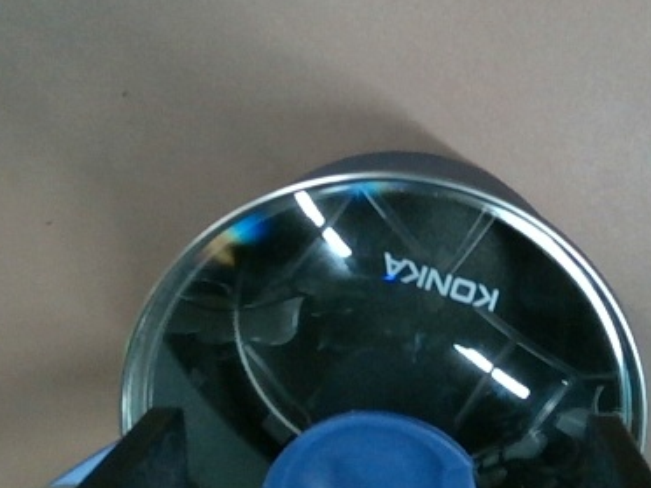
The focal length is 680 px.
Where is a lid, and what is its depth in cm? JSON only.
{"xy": [394, 285], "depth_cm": 24.7}
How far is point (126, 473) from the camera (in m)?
0.121
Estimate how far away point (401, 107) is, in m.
0.284
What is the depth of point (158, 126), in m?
0.286
